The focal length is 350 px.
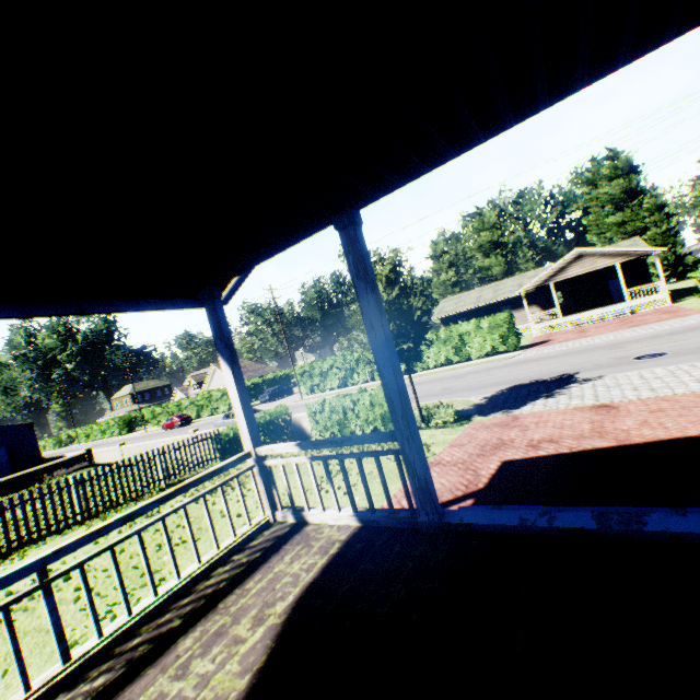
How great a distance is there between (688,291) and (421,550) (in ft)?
151

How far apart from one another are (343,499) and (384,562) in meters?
4.00

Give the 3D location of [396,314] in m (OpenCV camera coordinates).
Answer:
(1.51, -1.15, 11.37)

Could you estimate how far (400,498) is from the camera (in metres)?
6.68

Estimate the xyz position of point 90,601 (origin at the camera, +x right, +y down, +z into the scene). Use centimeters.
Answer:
(-241, 233, 325)

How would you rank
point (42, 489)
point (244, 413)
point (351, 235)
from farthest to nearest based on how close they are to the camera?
point (42, 489) → point (244, 413) → point (351, 235)

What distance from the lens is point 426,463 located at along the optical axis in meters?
3.77

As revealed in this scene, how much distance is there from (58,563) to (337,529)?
6067 millimetres

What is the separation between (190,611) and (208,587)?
338 millimetres

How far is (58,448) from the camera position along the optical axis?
77.8 meters

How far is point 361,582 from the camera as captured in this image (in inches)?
126

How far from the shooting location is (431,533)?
3660 mm

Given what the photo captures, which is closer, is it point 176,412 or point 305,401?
point 305,401

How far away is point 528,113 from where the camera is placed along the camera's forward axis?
109 inches

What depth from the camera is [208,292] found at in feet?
16.4

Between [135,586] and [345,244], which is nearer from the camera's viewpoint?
[345,244]

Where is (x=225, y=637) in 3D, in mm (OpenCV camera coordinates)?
(-1063, 2458, 2996)

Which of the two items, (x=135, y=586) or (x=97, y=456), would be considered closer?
(x=135, y=586)

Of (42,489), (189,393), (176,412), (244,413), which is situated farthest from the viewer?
(189,393)

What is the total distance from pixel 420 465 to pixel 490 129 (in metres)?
3.14

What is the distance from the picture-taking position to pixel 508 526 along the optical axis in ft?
10.9

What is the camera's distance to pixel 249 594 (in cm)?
349

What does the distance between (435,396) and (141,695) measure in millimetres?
16854
